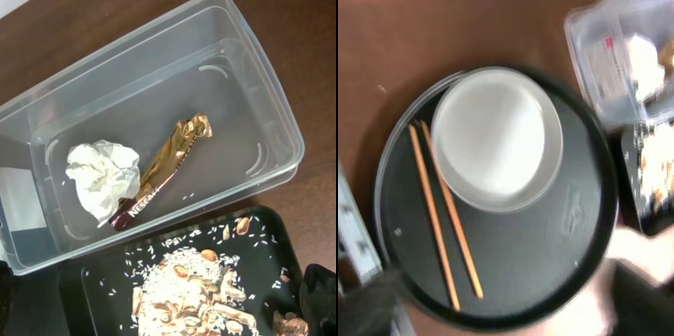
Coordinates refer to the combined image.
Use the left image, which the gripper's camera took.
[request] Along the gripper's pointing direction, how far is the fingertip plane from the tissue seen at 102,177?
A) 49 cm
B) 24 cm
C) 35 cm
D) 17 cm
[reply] B
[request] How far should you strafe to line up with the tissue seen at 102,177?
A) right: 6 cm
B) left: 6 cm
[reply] B
